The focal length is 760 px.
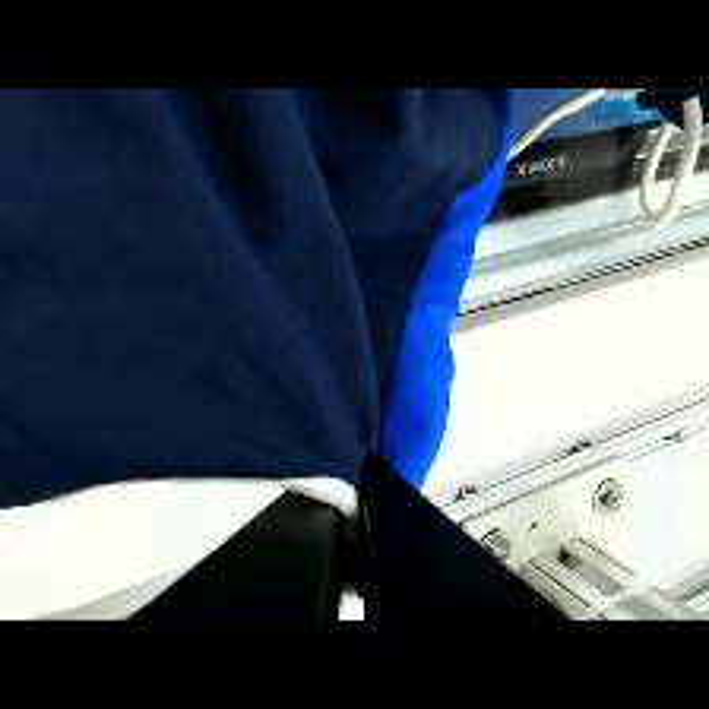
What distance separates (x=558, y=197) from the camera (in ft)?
1.109

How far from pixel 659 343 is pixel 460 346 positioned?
0.385ft

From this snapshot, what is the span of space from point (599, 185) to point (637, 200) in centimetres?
2.6

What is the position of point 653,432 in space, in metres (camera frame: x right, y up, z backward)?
(0.169, -0.034, -0.399)

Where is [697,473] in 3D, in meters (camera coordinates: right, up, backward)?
(0.206, -0.060, -0.426)

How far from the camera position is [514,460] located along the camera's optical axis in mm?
364

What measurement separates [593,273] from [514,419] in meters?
0.079

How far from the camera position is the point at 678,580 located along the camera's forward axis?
44.4cm

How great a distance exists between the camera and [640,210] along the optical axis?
0.361m

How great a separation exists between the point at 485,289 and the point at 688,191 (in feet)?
0.396

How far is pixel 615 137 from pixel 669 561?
0.813ft

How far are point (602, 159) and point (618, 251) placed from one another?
0.047 metres

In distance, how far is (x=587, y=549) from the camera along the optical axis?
0.396 meters

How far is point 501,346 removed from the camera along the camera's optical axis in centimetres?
34.2

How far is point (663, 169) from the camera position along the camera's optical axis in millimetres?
356

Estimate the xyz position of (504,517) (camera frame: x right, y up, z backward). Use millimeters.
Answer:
(85, -74, -371)

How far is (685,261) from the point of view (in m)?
0.380

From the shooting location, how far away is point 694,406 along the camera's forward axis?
407mm
